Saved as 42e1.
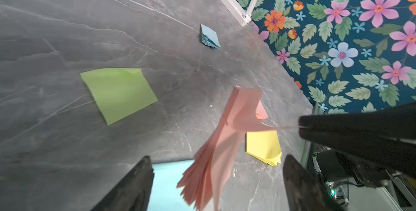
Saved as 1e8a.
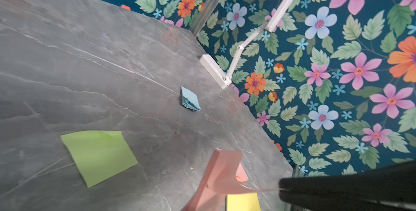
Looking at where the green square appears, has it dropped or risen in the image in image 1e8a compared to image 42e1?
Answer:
dropped
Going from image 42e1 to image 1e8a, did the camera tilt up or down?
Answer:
up
